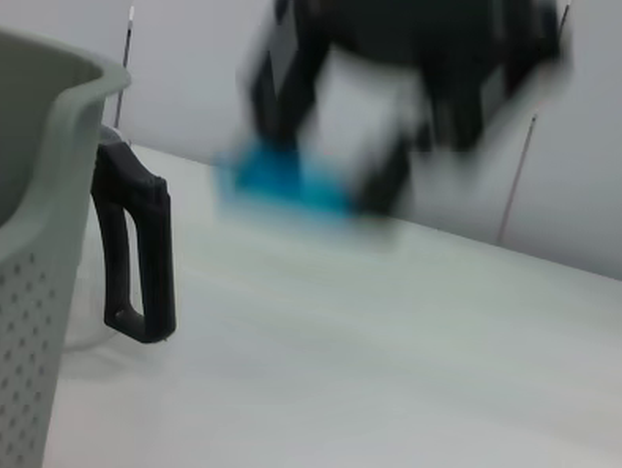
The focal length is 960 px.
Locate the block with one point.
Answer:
[281, 179]

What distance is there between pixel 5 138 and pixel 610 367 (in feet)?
1.570

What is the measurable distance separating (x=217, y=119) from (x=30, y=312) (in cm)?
63.6

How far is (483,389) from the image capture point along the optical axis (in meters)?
0.616

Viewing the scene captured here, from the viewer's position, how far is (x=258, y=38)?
0.903 meters

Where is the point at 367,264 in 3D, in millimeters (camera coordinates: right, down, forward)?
(45, 25, 779)

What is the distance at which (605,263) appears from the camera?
902 millimetres

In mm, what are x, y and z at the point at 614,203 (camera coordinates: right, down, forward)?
(274, -28, 884)

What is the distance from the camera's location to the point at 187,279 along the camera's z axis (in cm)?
67.7

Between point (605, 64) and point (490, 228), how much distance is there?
17.9 centimetres

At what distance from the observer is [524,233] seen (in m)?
0.910

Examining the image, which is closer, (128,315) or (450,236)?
(128,315)

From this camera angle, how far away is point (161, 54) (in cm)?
92.7

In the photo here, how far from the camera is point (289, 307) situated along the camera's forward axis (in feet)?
2.191

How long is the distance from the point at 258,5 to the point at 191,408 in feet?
1.595

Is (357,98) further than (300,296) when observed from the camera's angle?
Yes

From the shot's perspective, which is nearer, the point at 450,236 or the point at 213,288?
the point at 213,288

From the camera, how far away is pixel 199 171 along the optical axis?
3.005 feet
